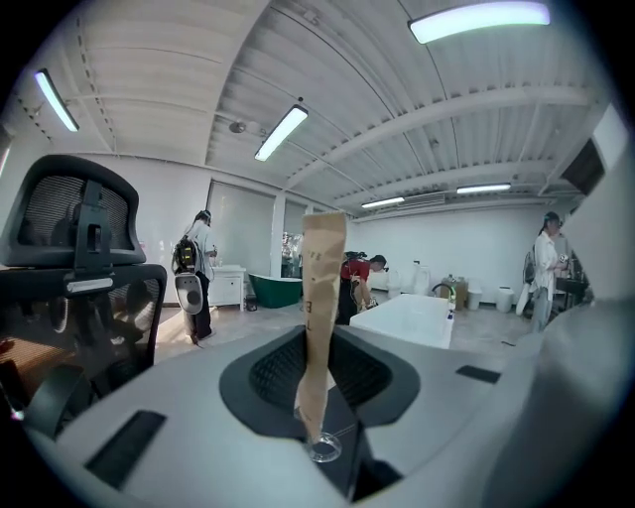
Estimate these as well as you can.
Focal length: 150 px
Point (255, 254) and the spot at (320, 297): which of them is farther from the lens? Point (255, 254).
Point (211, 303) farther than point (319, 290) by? 7ft.
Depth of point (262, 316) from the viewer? 8ft.
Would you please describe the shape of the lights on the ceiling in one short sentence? The ceiling lights are long and narrow, like bars.
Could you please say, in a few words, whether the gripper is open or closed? Closed on a brown strip.
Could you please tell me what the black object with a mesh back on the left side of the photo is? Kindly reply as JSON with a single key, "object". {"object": "office chair"}
